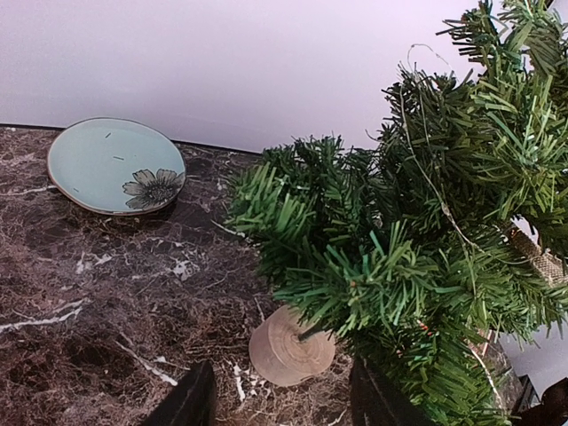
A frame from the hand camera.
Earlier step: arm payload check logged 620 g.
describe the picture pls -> A wrist camera looks down at a dark marbled surface with a small artificial tree on the right and a flower-patterned plate on the left.
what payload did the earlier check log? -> The earlier check logged 620 g.
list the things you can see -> A plate with a flower design, an artificial green tree with a round base, a dark marbled surface, a pale wall and black gripper fingers.
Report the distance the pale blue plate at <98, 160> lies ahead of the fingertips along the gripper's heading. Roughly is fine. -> approx. 0.30 m
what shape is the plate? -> Round
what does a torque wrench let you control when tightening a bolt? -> The tightening torque
